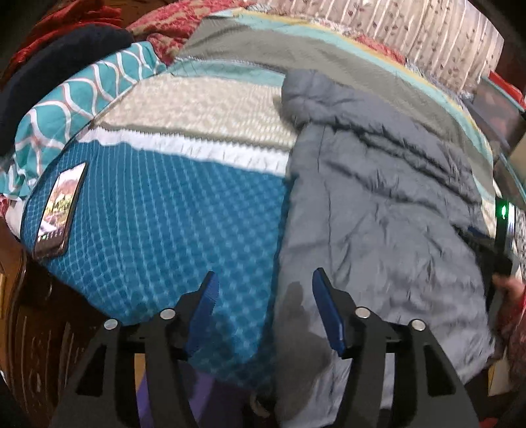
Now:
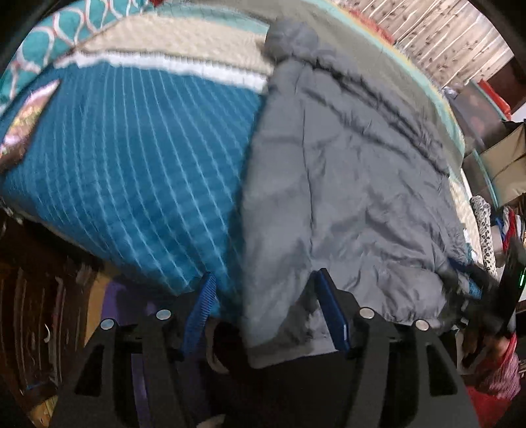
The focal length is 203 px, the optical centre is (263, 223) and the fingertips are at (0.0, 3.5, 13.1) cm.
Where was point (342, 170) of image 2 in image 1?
[368, 263]
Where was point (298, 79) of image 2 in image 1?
[320, 150]
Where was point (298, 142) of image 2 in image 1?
[325, 243]
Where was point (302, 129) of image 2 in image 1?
[328, 225]
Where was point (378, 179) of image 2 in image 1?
[404, 256]
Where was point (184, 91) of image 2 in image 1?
[207, 184]
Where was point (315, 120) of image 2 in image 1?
[341, 205]
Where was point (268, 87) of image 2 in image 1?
[291, 165]
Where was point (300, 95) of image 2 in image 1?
[323, 172]
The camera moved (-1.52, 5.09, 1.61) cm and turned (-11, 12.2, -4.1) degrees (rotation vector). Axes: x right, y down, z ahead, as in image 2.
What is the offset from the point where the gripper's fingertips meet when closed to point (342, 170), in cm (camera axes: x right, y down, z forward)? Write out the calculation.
In image 1: (368, 263)
Lens distortion: too large to triangulate
Depth by eye ≈ 17.0 cm
Right of the camera ≈ 7.1 cm
Down from the camera ≈ -4.8 cm
Offset = (right, down, depth) − fingertips = (7.1, -4.8, 17.0) − (0.0, 3.5, 13.1) = (7.1, -8.3, 3.9) cm
Would closing now pinch that exact spot? no
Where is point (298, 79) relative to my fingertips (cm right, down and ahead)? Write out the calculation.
In image 1: (320, 150)
Lens distortion: too large to triangulate
Depth by eye ≈ 21.2 cm
Right of the camera ≈ 4.5 cm
Down from the camera ≈ -18.6 cm
Offset = (right, down, depth) − fingertips = (4.5, -18.6, 21.2) − (0.0, 3.5, 13.1) = (4.5, -22.1, 8.1) cm
Would closing now pinch that exact spot? no
